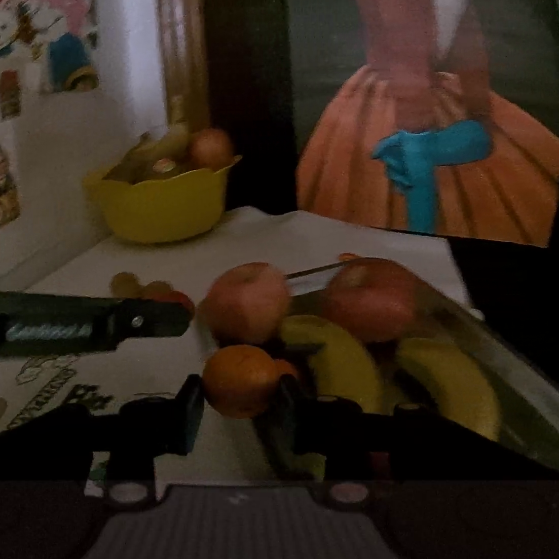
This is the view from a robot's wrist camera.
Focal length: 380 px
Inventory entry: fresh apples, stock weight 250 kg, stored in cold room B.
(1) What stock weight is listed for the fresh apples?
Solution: The listed stock weight is 250 kg.
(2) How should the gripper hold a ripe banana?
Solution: Gently, to avoid bruising it.
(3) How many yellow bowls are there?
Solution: There is one yellow bowl.
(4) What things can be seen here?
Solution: Bananas, apples, an orange, a tray, a yellow bowl of fruit, a picture of a person in an orange skirt
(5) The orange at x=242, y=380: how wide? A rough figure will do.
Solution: 3 centimeters
